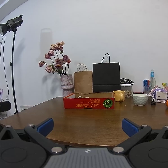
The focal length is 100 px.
What depth does the camera see the spot at pixel (x=139, y=28) at?
A) 1439 mm
B) 912 mm
Answer:
B
Please report the distance between the lens and the yellow mug at (x=118, y=95).
A) 790 mm
B) 1484 mm
Answer:
A
Between the spot at pixel (x=103, y=37) and the white bowl at (x=140, y=99), which is nearer the lens?
A) the white bowl at (x=140, y=99)
B) the spot at pixel (x=103, y=37)
Answer:
A
